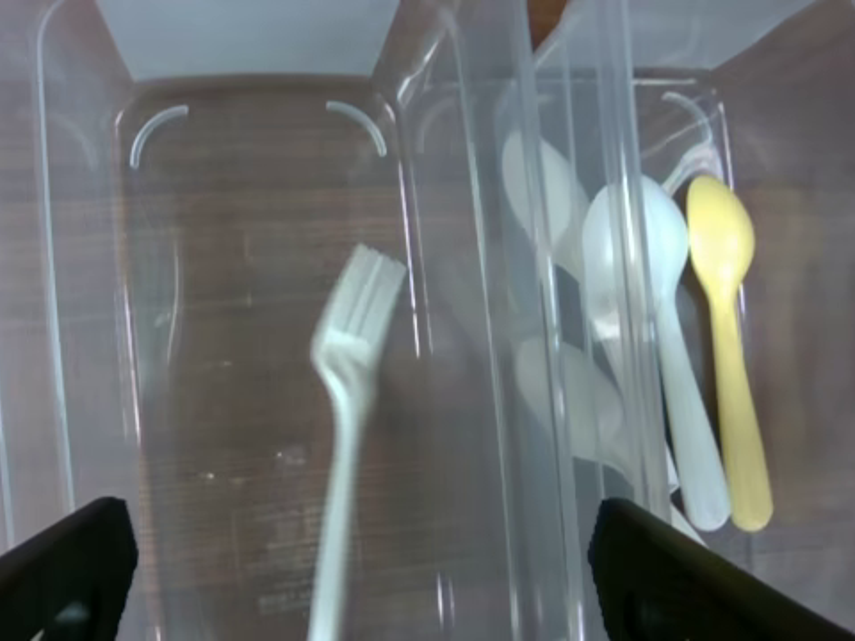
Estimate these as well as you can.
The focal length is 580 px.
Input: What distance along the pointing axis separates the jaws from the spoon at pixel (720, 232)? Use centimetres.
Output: roughly 17.4 centimeters
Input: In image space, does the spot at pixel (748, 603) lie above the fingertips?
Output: no
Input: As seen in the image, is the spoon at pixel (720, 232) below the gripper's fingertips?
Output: no
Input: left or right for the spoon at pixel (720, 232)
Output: right
